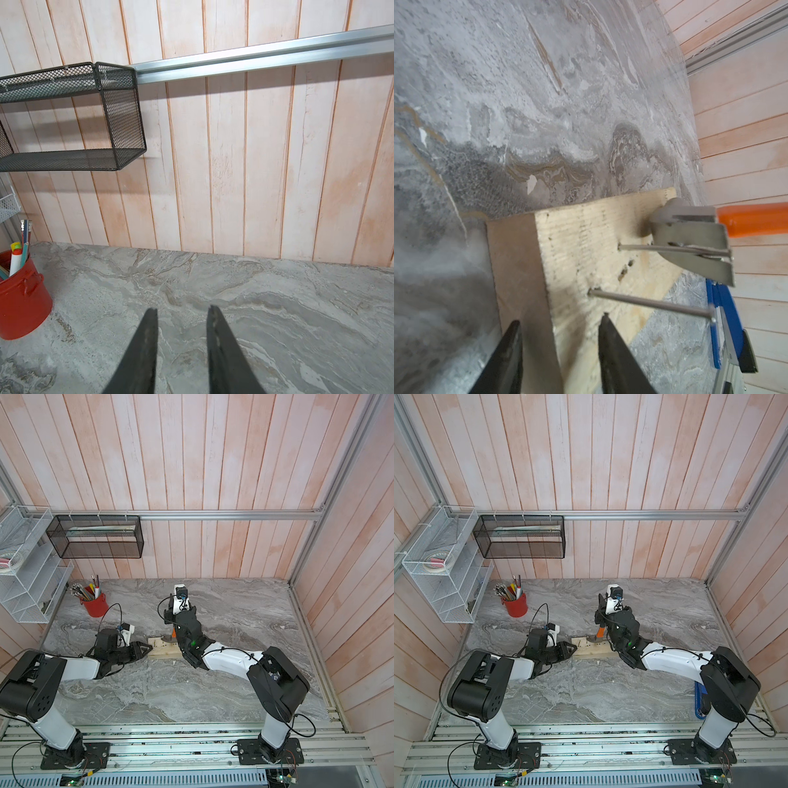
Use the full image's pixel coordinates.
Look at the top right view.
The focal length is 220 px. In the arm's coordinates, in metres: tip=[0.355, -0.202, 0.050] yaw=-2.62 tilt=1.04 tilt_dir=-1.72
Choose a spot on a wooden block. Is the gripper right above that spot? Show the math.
Wooden block: at (578, 239)
Spot straight below the gripper: (561, 326)
Gap right in the image ≈ 0.004 m
Gap up in the image ≈ 0.035 m
Image right, in the arm's axes = (cos(yaw), sin(yaw)) = (cos(-2.62), sin(-2.62)) = (-0.867, -0.498)
Image up, in the arm's axes = (-sin(yaw), cos(yaw)) = (0.498, -0.867)
Move = gap right × image right + gap up × image up = 0.004 × (-0.867, -0.498) + 0.035 × (0.498, -0.867) = (0.014, -0.032) m
Target = tip + move = (0.355, -0.202) + (0.014, -0.032) = (0.369, -0.234) m
Distance to move = √(0.014² + (-0.032)²) = 0.035 m
Lined up (within 0.02 m)? 0.035 ≥ 0.02, so no
